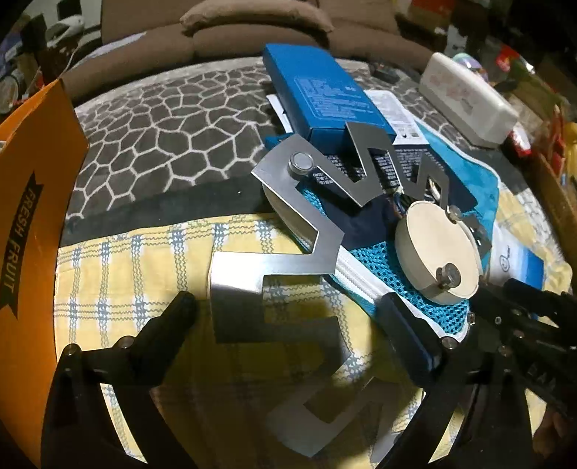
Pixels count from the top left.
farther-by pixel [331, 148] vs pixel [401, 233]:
4.0 centimetres
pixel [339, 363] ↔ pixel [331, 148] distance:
14.6 centimetres
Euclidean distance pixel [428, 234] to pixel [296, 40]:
84.3 centimetres
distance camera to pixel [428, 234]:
12.2 centimetres
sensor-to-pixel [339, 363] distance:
10.4 centimetres
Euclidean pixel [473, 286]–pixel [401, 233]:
6.6 centimetres
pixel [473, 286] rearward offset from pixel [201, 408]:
2.5 centimetres
